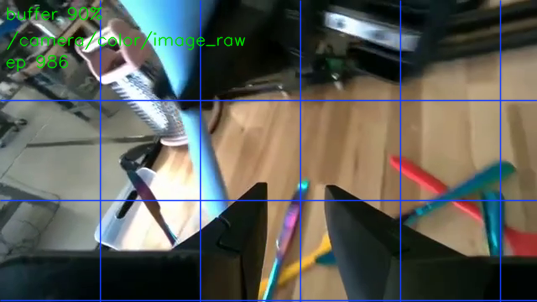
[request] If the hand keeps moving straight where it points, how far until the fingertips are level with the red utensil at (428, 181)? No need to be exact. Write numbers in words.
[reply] nineteen centimetres
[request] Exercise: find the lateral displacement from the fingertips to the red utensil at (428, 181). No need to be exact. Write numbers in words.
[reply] seventeen centimetres right
